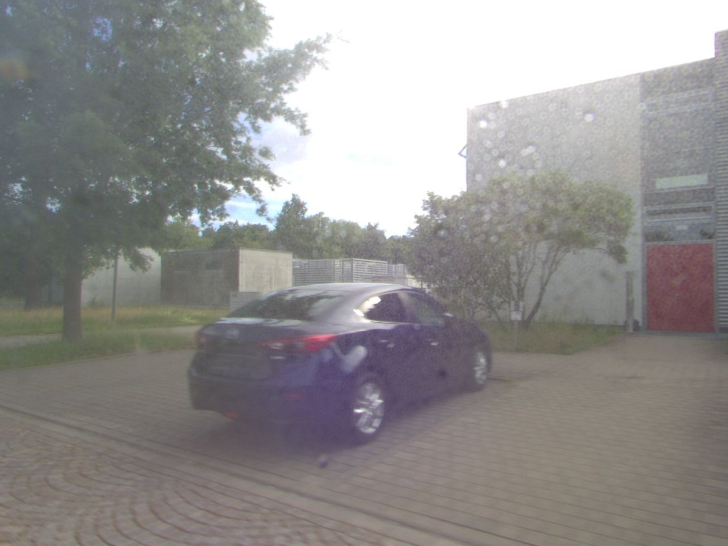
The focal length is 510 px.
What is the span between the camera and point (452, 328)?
6249 mm

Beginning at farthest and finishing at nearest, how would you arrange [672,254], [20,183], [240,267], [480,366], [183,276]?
1. [183,276]
2. [240,267]
3. [672,254]
4. [20,183]
5. [480,366]

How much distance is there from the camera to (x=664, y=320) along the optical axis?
1509 centimetres

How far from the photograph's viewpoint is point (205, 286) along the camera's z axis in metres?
36.3

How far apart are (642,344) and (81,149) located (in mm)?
12112

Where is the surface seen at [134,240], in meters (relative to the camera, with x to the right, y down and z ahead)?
(-5.21, -0.72, 12.13)

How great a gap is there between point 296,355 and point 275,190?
368 inches

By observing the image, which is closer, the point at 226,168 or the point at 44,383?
the point at 44,383

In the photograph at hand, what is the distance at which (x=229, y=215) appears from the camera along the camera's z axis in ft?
52.6

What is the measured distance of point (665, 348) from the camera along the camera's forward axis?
10.8 meters

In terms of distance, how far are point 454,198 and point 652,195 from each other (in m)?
7.66

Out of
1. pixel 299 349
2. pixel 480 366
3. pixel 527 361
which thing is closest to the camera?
pixel 299 349

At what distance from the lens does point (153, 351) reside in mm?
11348

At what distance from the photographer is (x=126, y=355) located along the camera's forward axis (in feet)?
35.5

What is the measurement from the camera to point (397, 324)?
17.5 feet

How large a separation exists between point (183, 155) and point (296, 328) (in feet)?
26.0

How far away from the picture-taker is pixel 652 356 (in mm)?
9784

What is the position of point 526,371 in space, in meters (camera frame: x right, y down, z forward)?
(2.63, 1.54, 8.17)

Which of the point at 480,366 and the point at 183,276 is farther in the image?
the point at 183,276

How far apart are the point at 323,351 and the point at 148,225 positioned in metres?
11.1

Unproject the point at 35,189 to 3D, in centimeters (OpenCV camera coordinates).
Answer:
(-726, -178, 1198)

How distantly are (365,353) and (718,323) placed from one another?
479 inches
